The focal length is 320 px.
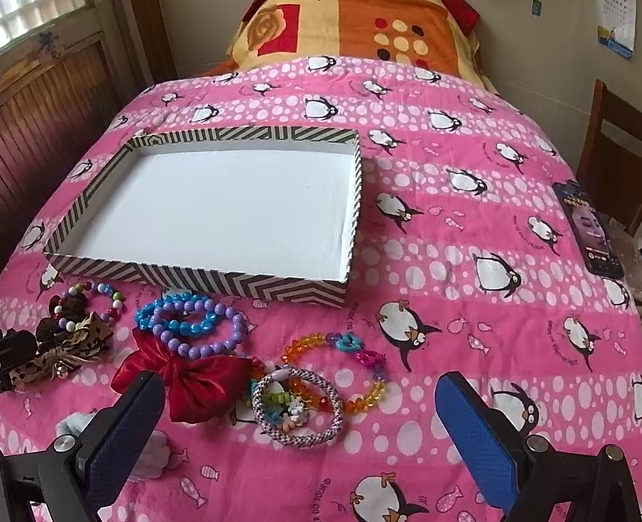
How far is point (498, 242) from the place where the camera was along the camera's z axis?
12.03 inches

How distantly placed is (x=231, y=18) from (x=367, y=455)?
96.5cm

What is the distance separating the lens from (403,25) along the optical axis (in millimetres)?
527

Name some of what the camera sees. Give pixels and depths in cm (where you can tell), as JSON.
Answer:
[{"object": "phone", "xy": [586, 230]}, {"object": "red bow", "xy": [193, 376], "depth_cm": 20.2}, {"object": "pillow", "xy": [355, 17], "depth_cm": 53.5}, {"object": "empty striped tray", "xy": [198, 274], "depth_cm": 23.9}, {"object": "silver woven bangle", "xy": [297, 406]}, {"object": "orange bead bracelet", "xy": [344, 366]}]

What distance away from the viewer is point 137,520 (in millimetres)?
141

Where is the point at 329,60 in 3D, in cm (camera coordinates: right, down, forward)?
(2.2, -36.5, 50.6)

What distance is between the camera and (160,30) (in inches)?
25.99

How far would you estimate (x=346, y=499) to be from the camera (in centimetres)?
16.5

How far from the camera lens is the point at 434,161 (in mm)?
391

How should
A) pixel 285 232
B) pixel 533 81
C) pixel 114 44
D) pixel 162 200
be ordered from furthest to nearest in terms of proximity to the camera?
pixel 533 81 → pixel 114 44 → pixel 162 200 → pixel 285 232

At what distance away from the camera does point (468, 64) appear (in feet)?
1.767

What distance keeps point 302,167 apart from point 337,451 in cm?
30.2

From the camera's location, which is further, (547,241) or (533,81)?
(533,81)

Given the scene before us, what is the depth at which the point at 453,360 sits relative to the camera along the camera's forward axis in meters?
0.226

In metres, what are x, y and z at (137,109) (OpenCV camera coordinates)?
(-0.343, -0.300, 0.498)

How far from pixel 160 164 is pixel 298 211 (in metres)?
0.224

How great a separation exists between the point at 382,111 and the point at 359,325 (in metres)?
0.354

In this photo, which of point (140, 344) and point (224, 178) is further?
point (224, 178)
